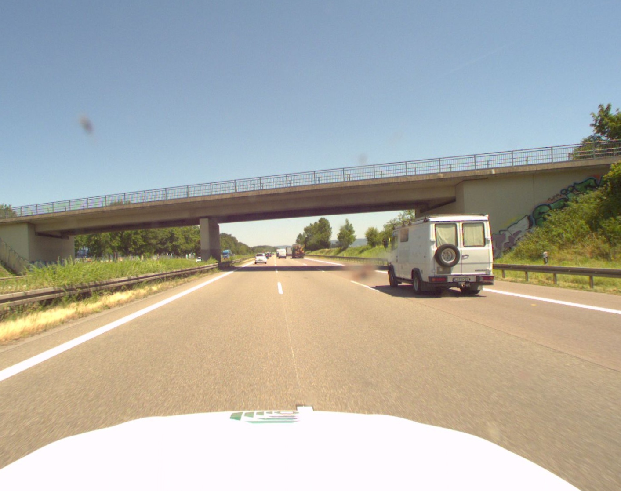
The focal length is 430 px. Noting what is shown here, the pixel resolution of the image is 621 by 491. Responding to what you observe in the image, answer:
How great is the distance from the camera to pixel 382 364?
232 inches

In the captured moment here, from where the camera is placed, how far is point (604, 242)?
24.9m

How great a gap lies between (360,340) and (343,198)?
1188 inches

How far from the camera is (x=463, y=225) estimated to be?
528 inches

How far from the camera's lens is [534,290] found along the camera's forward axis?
52.8 feet

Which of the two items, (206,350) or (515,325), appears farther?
(515,325)

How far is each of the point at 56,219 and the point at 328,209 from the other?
2872 centimetres

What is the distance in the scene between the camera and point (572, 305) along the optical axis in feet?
39.0

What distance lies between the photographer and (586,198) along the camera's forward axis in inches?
1119

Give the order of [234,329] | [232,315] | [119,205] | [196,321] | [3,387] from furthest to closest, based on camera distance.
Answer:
[119,205] → [232,315] → [196,321] → [234,329] → [3,387]

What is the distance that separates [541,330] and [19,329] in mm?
10152

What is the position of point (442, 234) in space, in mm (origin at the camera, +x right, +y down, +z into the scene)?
(3816, -324, 13297)

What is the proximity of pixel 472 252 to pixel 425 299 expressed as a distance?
287 centimetres

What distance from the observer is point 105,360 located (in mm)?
5979

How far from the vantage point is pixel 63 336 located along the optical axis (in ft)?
25.8

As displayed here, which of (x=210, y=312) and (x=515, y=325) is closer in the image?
(x=515, y=325)

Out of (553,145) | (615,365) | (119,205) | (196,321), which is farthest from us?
(119,205)

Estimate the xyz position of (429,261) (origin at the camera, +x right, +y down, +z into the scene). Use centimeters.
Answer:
(365, 51, 1411)

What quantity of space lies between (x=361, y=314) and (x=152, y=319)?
198 inches

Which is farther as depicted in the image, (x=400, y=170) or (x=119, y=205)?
(x=119, y=205)

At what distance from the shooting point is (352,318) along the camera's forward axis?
9.83 meters

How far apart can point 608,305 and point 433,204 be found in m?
29.4

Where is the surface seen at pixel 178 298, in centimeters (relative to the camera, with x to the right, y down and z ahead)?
(-478, 187, 1472)
